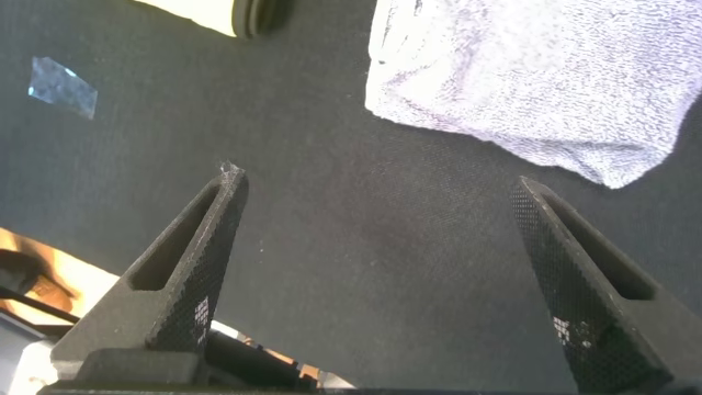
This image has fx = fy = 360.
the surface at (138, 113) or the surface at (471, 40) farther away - The surface at (138, 113)
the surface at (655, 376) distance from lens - 6.4cm
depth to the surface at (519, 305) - 25.1cm
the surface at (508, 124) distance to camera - 16.6cm
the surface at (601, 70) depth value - 16.2cm
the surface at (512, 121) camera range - 16.5cm
